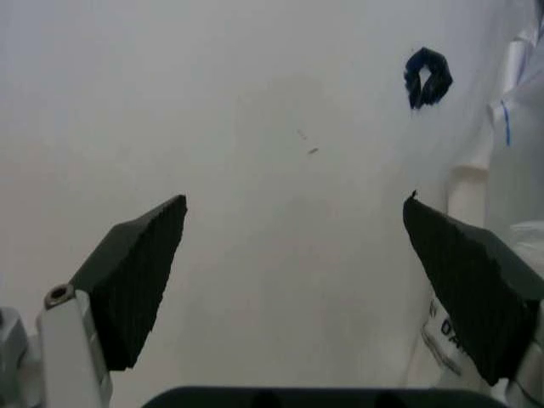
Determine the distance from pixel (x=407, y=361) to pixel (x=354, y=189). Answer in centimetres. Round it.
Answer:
~18 centimetres
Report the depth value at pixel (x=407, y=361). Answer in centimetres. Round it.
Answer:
~35 centimetres
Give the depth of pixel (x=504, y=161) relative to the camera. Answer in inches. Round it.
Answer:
~12 inches
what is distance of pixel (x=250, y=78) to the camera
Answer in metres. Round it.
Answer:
~0.31 metres
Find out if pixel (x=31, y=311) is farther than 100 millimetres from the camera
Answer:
yes
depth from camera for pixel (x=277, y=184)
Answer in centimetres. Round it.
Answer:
~33 centimetres
